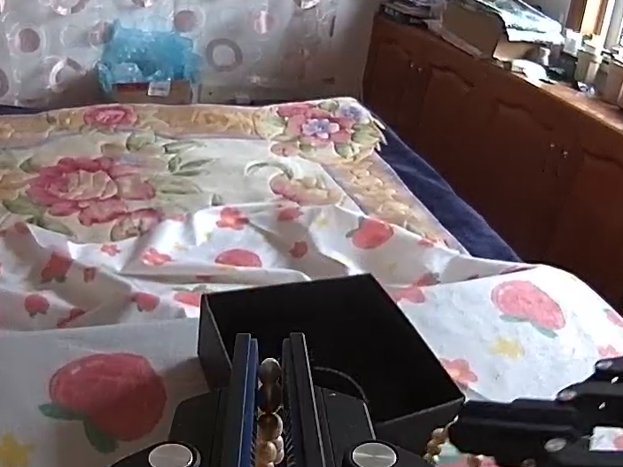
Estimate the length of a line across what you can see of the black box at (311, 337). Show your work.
Actual span ≈ 16.9 cm
Endpoints: (201, 301), (455, 384)
Span in the image = √((455 − 201)² + (384 − 301)²) = 267 px
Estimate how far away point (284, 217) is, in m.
1.04
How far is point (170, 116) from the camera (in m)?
1.41
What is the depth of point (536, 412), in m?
0.20
